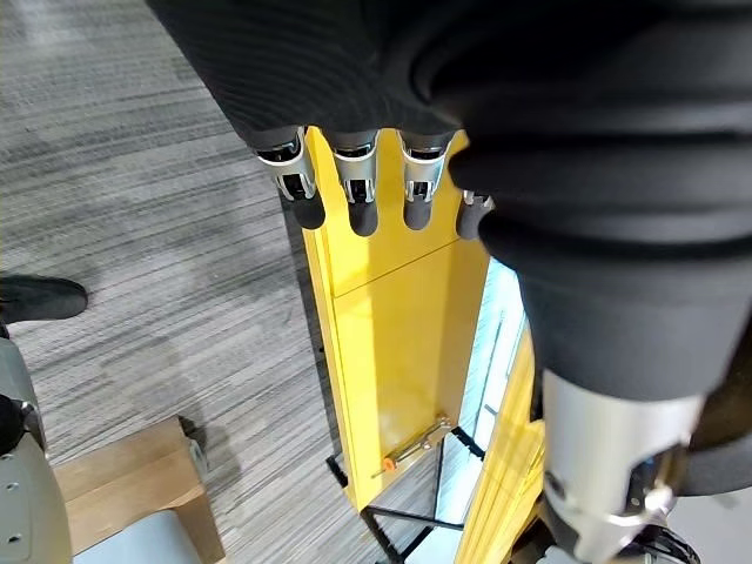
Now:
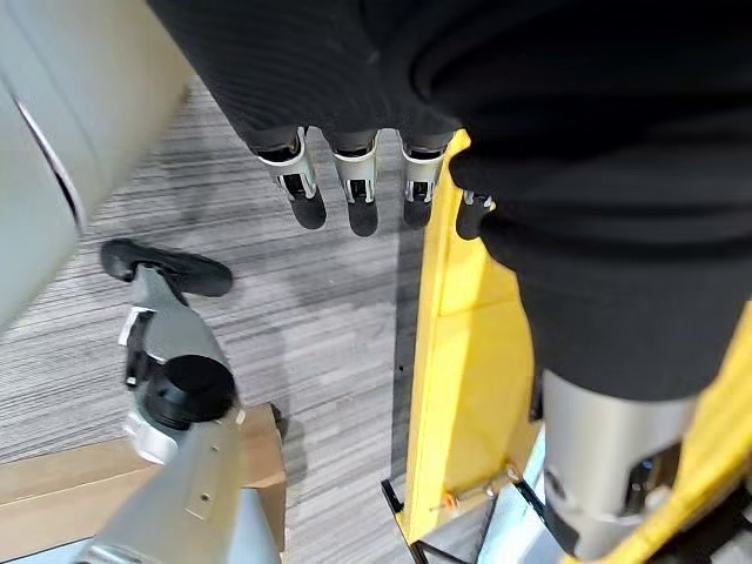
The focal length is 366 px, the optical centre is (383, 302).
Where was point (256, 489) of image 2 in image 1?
[172, 509]
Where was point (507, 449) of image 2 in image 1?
[436, 403]
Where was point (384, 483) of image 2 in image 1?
[329, 460]
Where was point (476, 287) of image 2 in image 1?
[365, 260]
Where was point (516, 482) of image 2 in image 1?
[452, 430]
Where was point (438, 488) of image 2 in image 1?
[376, 454]
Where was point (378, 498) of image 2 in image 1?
[327, 476]
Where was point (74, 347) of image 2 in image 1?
out of view
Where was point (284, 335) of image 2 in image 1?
[174, 343]
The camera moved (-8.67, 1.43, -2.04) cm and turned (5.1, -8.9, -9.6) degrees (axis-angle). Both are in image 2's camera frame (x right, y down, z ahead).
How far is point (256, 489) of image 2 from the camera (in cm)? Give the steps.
Match in image 1: (172, 509)
Lens distortion: small
Without the rotation = (172, 509) rotated by (-5.1, 8.9, 9.6) degrees = (202, 502)
Disparity in x = 202 - 256 = -54 px
Pixels from centre = 202 - 383 = -181 px
Depth = (focal length * move right - pixels from centre * move ahead) / disparity = (366 * (-8.67) - (-181) * (-2.04)) / (-54) = (-3173.22 - 369.24) / (-54) = -3542.46 / (-54) = 65.6 cm
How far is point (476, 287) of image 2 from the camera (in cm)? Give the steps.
Match in image 1: (365, 260)
Lens distortion: small
Without the rotation = (365, 260) rotated by (-5.1, 8.9, 9.6) degrees = (426, 295)
Disparity in x = 426 - 476 = -50 px
Pixels from centre = 426 - 383 = 43 px
Depth = (focal length * move right - pixels from centre * move ahead) / disparity = (366 * (-8.67) - 43 * (-2.04)) / (-50) = (-3173.22 - (-87.72)) / (-50) = -3085.5 / (-50) = 61.7 cm
